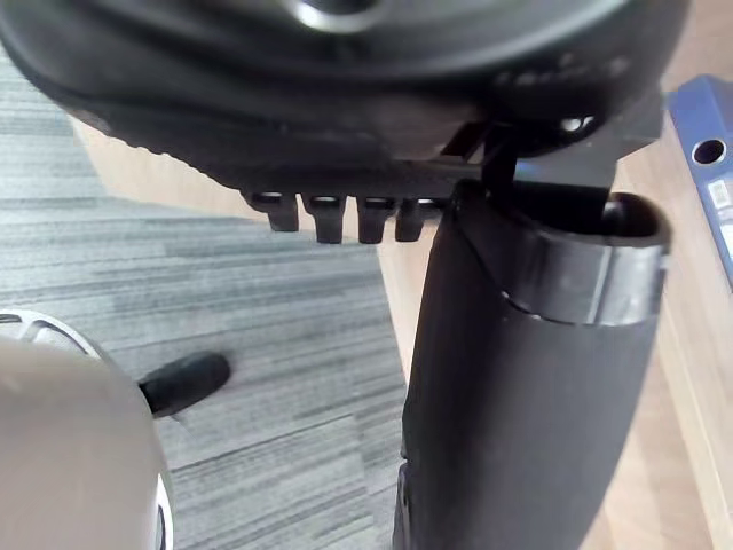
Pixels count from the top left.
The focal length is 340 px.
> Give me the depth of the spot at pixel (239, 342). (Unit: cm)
57.1 cm
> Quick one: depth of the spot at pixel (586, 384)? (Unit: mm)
42 mm
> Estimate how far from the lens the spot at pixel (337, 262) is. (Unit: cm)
67.3 cm
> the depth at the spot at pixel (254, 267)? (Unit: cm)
60.7 cm
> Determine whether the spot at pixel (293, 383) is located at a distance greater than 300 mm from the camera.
yes
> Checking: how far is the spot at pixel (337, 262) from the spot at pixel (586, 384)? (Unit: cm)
64.5 cm
